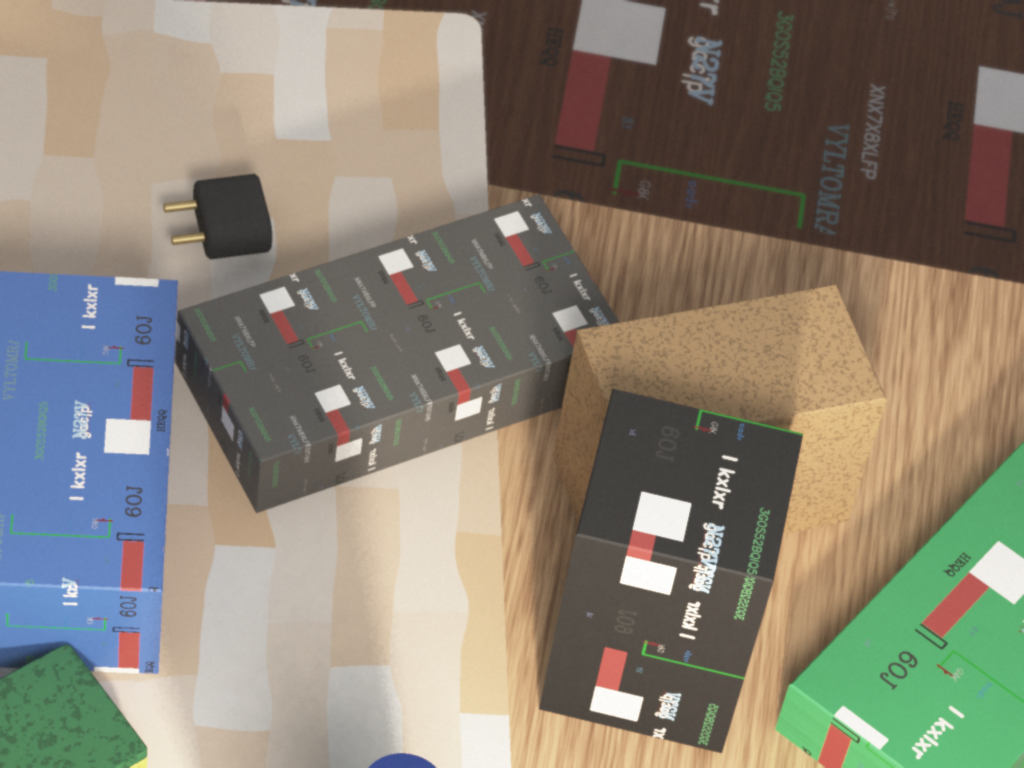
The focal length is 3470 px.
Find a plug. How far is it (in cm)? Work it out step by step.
Position in the image: (227, 217)
Edge pixels: (212, 179), (222, 257)
Size in the image = √((222 − 212)² + (257 − 179)²) = 79 px
Actual size ≈ 3.7 cm
Depth = focal length × actual size ÷ size in the image = 3470 × 3.7 ÷ 79 = 162.5 cm
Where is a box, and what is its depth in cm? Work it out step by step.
Position in the image: (670, 570)
Edge pixels: (573, 548), (769, 595)
Size in the image = √((769 − 573)² + (595 − 548)²) = 202 px
Actual size ≈ 7.8 cm
Depth = focal length × actual size ÷ size in the image = 3470 × 7.8 ÷ 202 = 134.0 cm
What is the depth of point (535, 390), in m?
1.513
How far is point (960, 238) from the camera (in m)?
2.667
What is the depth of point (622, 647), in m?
1.392
